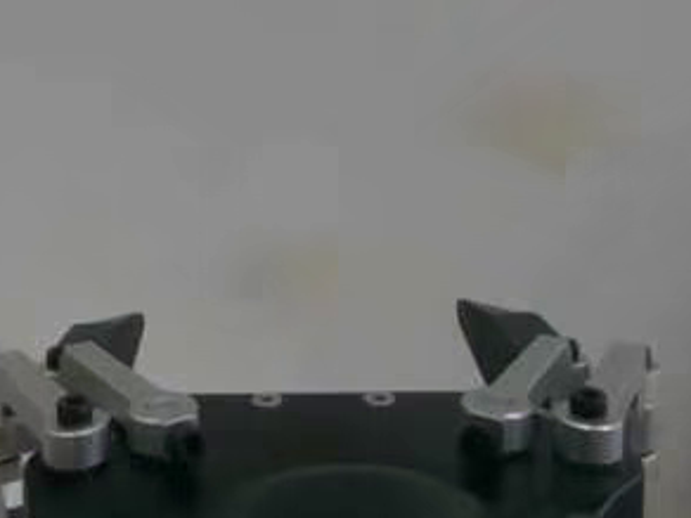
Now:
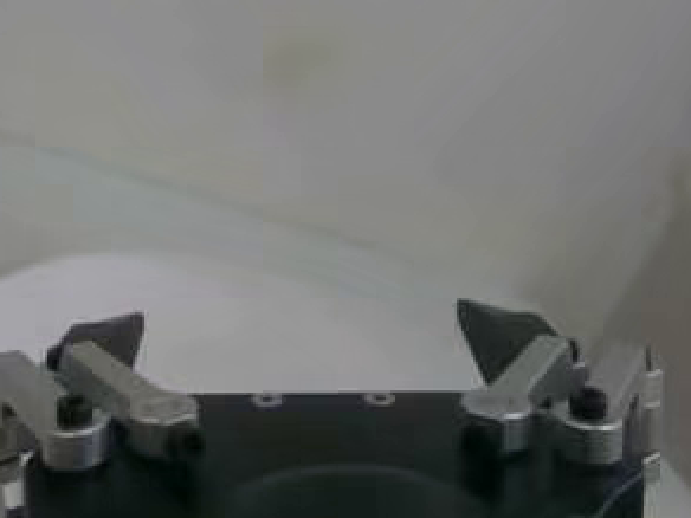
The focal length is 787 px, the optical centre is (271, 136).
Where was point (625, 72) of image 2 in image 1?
[636, 290]
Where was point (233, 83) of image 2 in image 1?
[206, 292]
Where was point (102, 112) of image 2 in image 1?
[71, 317]
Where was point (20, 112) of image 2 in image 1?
out of view
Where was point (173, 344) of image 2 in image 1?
out of view
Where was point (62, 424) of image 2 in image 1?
on the gripper
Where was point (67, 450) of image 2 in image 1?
on the gripper
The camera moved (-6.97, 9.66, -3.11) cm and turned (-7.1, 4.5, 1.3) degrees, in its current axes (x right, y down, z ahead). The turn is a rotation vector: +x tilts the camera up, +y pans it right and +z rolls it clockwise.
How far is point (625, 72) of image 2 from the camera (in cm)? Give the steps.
Same point in image 1: (636, 290)
Lens distortion: small
With the camera's turn undone = (636, 290) rotated by (7.1, -4.5, -1.3) degrees = (561, 180)
Parallax in y = 180 − 72 = 108 px
Pixels from centre = 180 − 136 = 44 px
Depth = (focal length × move down − pixels from centre × move ahead) / parallax = (787 × 9.66 − 44 × (-3.11)) / 108 = (7602.42 − (-136.84)) / 108 = 7739.26 / 108 = 71.7 cm
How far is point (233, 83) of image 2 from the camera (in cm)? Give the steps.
Same point in image 1: (206, 292)
Lens distortion: small
With the camera's turn undone = (206, 292) rotated by (7.1, -4.5, -1.3) degrees = (147, 196)
Parallax in y = 196 − 83 = 113 px
Pixels from centre = 196 − 136 = 60 px
Depth = (focal length × move down − pixels from centre × move ahead) / parallax = (787 × 9.66 − 60 × (-3.11)) / 113 = (7602.42 − (-186.6)) / 113 = 7789.02 / 113 = 68.9 cm
